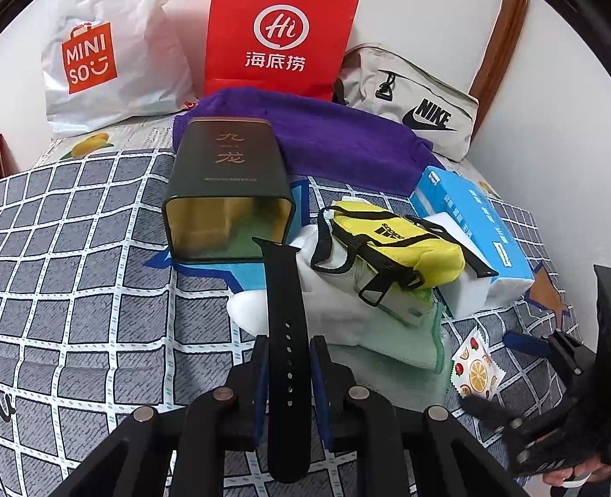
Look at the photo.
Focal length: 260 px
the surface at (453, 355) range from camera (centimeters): 16.8
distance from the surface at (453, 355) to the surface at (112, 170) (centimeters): 35.1
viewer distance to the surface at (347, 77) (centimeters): 42.0
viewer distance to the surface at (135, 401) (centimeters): 9.9
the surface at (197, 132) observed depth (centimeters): 18.0
